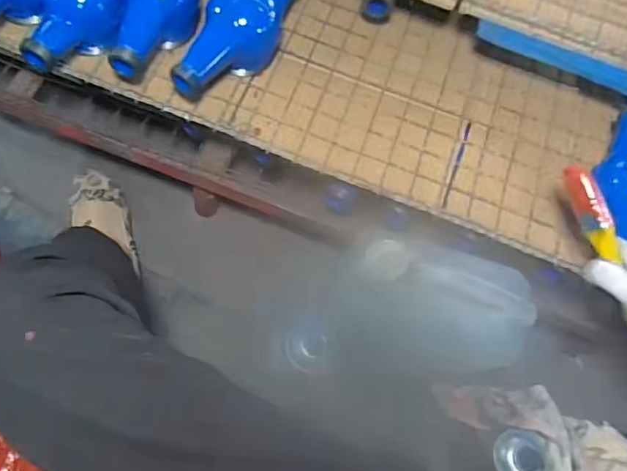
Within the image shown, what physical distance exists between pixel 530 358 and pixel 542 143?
31.5 cm

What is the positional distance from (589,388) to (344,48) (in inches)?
23.21

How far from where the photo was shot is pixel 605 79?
641mm

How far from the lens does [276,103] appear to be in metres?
0.657

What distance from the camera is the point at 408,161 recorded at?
2.142 feet

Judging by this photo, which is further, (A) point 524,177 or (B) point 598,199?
(A) point 524,177

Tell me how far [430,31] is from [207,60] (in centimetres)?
32.0

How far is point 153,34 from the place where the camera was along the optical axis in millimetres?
614

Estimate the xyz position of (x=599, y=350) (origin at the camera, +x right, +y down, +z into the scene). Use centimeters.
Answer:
(39.8, 16.2, 79.4)

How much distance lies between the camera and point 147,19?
0.601 meters

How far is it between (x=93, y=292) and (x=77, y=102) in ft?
1.969

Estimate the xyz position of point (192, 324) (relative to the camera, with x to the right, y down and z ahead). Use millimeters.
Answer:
(-183, 131, 760)

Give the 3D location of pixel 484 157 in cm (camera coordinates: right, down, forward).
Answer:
(20.6, -9.6, 67.3)

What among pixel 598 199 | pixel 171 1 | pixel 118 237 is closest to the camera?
pixel 598 199

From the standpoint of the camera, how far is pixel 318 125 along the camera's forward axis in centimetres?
65.5

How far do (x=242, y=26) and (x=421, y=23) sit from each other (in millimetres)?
263

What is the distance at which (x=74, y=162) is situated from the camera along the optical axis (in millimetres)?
802

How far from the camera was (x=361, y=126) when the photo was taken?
0.663 meters

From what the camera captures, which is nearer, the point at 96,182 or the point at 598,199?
the point at 598,199

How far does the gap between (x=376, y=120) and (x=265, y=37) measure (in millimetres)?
170

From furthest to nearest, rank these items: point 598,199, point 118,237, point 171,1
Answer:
point 118,237
point 171,1
point 598,199

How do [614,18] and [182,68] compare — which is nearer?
[182,68]

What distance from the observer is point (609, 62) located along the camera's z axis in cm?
63.1
